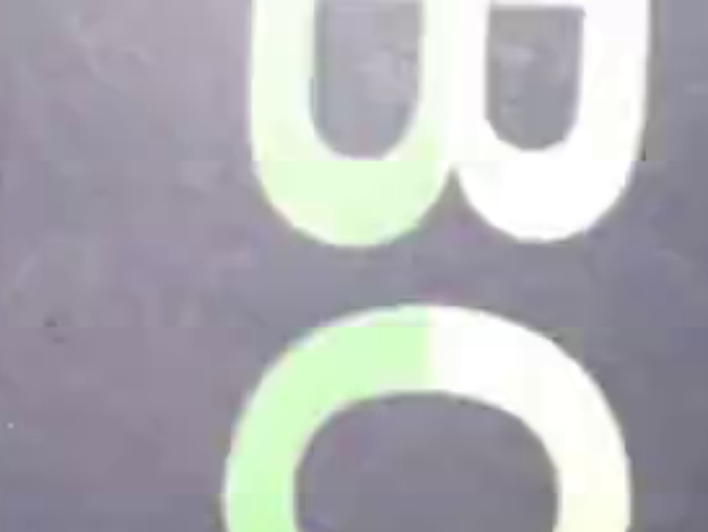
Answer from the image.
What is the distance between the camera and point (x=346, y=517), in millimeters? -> 91mm
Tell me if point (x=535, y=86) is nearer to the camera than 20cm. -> yep
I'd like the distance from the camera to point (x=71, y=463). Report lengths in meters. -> 0.084m
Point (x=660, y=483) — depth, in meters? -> 0.099m
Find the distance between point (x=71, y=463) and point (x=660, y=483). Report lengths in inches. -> 2.3in
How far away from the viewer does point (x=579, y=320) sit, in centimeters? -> 9.7cm
